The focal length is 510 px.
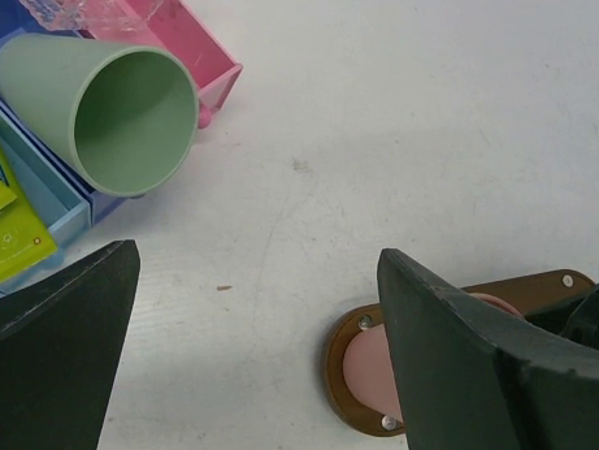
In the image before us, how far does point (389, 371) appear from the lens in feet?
1.095

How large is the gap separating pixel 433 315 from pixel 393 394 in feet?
0.825

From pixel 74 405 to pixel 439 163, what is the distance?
18.19 inches

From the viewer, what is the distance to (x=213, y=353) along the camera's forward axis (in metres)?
0.396

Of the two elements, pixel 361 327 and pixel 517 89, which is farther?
pixel 517 89

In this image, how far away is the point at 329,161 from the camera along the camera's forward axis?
1.549 ft

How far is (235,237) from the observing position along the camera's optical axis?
42.4cm

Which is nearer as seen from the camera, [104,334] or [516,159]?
[104,334]

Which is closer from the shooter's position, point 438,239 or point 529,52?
point 438,239

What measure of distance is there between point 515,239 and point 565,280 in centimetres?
5.9

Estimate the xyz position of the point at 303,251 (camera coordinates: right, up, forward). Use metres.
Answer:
(0.003, -0.022, 0.442)

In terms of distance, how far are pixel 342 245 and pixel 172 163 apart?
19.1cm

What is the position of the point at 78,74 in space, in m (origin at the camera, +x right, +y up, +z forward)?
(-0.113, 0.077, 0.251)

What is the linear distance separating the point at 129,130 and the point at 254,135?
14.2cm

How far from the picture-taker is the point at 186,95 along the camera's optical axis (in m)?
0.307

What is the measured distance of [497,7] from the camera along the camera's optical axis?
60.3 centimetres

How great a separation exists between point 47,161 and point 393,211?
0.989 ft

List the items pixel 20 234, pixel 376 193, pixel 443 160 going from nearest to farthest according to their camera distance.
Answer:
pixel 20 234
pixel 376 193
pixel 443 160

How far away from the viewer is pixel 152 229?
0.401 meters

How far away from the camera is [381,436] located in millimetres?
402

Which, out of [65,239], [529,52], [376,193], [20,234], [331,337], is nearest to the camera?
[20,234]

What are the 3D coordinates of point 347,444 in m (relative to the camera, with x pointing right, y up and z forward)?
(0.038, -0.174, 0.417)

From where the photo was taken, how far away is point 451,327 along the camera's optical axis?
0.090 m
